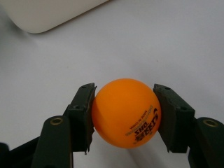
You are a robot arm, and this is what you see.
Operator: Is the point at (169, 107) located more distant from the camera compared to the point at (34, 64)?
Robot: No
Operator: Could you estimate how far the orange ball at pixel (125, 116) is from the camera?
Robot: 6.8 centimeters
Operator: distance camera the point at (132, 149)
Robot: 13.0 centimeters
